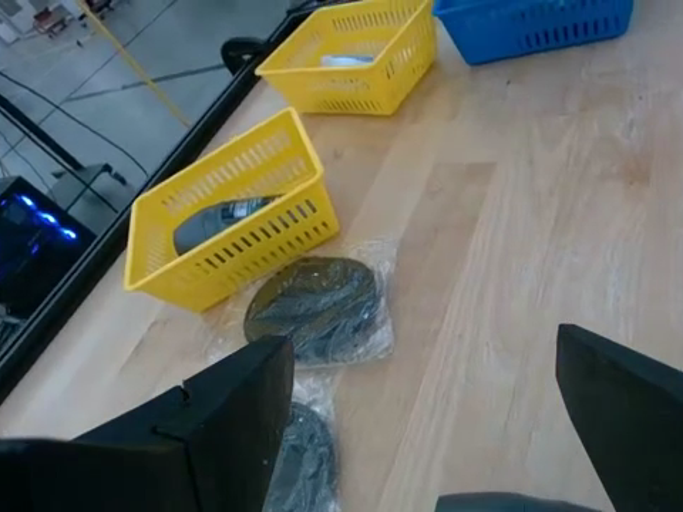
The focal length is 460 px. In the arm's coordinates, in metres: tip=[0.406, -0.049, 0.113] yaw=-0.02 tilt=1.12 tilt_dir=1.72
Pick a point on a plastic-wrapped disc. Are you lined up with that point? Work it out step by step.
Plastic-wrapped disc: at (315, 305)
Spot straight below the gripper: (498, 489)
Gap right in the image ≈ -0.096 m
Gap up in the image ≈ 0.119 m
Image right, in the arm's axes = (cos(yaw), sin(yaw)) = (cos(-0.02), sin(-0.02)) = (1.000, -0.020)
Image up, in the arm's axes = (-sin(yaw), cos(yaw)) = (0.020, 1.000)
Move = gap right × image right + gap up × image up = -0.096 × (1.000, -0.020) + 0.119 × (0.020, 1.000) = (-0.094, 0.121) m
Target = tip + move = (0.406, -0.049) + (-0.094, 0.121) = (0.312, 0.072) m
Length of the move = √((-0.094)² + 0.121²) = 0.153 m
Lined up (within 0.02 m)? 0.153 ≥ 0.02, so no
